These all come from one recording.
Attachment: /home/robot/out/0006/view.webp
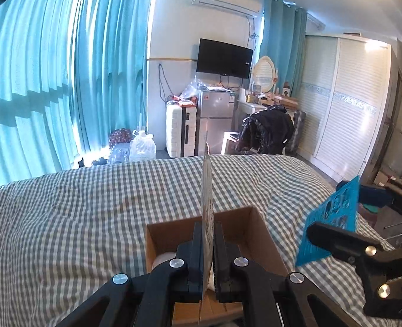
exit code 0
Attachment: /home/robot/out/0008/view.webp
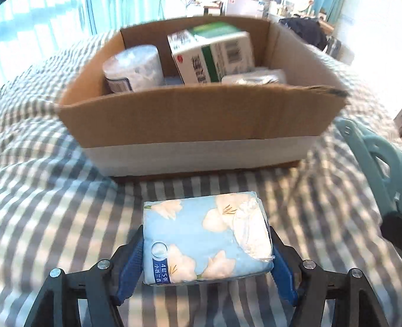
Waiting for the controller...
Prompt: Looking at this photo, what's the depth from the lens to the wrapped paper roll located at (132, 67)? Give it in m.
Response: 0.15

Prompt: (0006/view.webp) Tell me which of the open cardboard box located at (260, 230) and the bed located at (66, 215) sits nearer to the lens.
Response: open cardboard box

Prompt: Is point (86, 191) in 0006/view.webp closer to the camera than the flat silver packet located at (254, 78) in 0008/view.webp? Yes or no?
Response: no

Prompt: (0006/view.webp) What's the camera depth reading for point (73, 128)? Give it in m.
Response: 1.77

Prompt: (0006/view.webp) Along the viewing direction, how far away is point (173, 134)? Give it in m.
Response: 1.91

